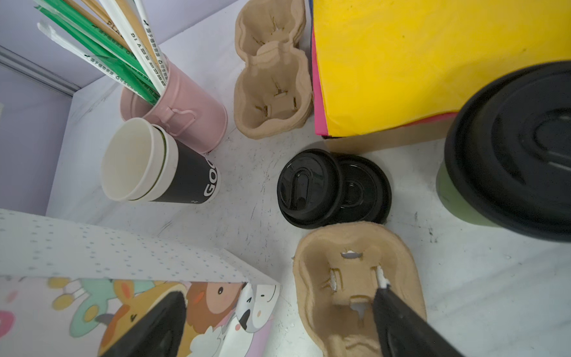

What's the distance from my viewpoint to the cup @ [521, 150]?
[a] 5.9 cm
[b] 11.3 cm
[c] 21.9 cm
b
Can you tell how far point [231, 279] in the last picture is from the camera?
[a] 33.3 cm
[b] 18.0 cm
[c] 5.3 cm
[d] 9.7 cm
b
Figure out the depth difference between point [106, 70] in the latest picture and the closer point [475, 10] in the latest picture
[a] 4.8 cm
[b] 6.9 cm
b
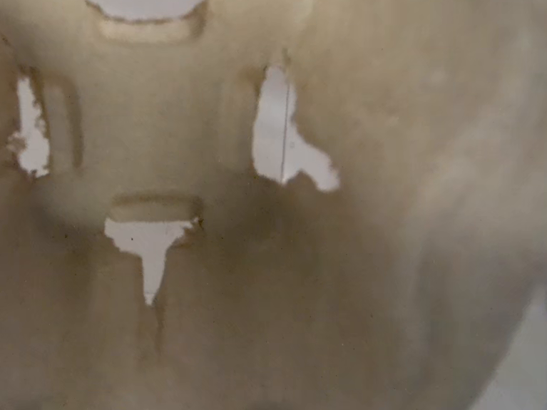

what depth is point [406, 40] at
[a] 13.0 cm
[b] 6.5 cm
b
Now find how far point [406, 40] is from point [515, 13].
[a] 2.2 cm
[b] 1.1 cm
b
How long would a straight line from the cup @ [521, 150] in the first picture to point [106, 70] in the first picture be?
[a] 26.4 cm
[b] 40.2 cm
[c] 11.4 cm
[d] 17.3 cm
b
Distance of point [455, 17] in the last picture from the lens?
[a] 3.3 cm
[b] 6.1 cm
b
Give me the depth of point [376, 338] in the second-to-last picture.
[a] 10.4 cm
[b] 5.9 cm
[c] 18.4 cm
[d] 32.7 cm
c
